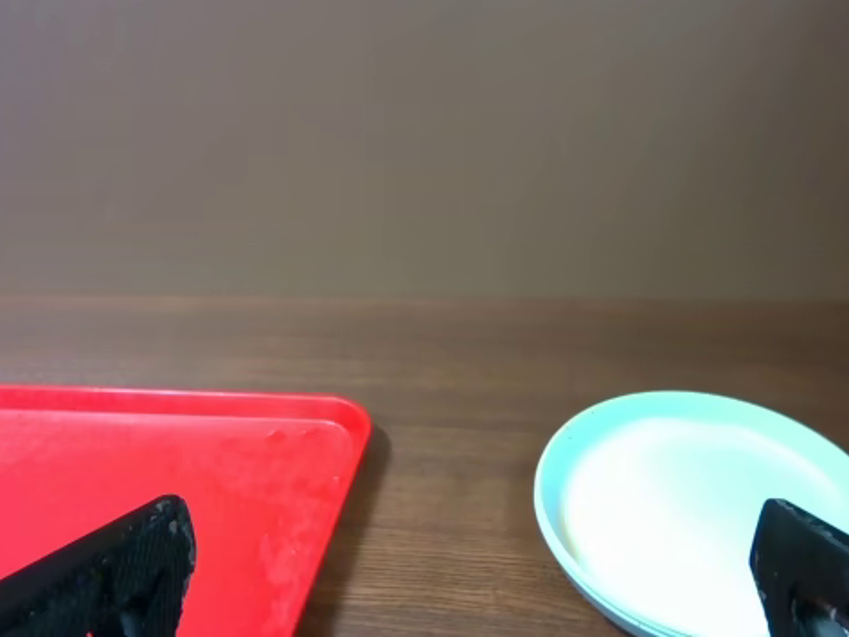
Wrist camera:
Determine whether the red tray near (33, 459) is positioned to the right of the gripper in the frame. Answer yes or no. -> no
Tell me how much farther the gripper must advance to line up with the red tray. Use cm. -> about 24.3cm
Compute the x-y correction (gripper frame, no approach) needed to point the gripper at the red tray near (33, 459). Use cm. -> 30.2cm to the left; 18.5cm down
